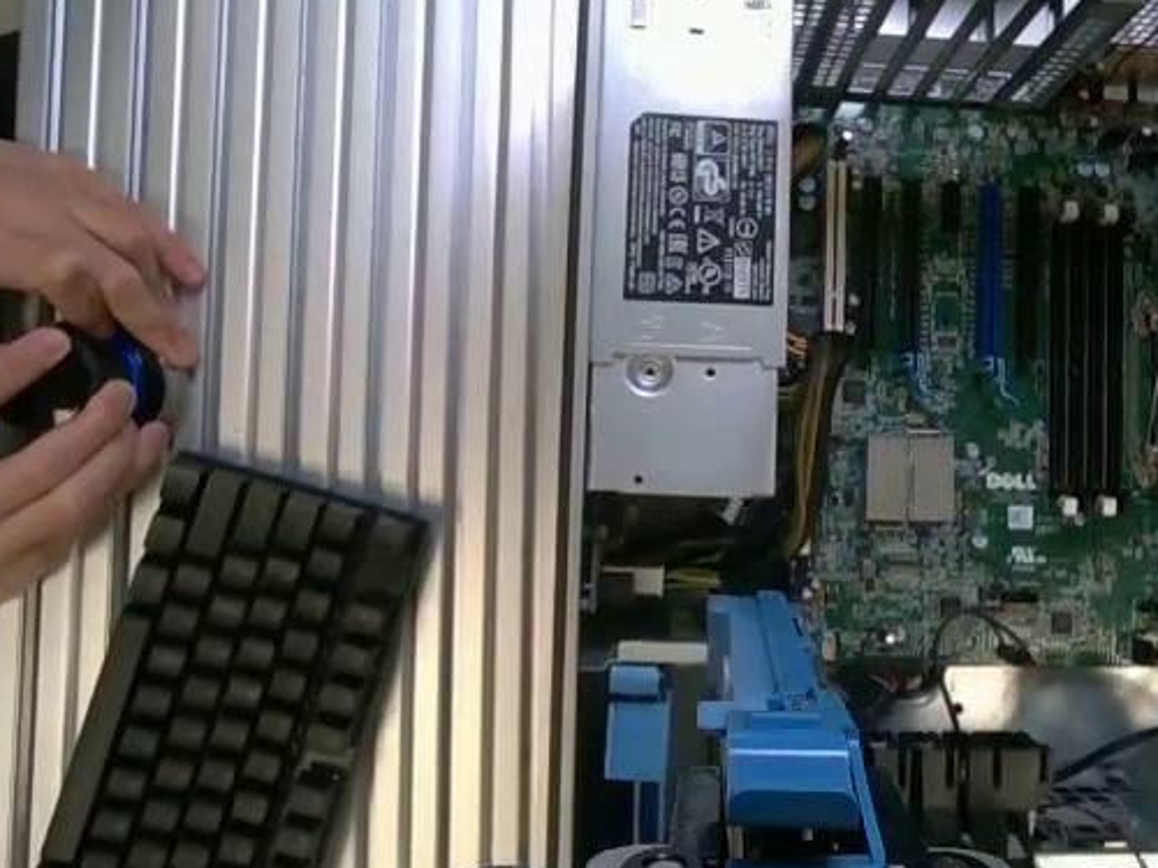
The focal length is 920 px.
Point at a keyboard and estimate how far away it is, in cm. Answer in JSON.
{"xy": [269, 589], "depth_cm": 41.7}
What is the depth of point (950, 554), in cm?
45.8
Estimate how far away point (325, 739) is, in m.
0.416
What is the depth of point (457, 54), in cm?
46.8
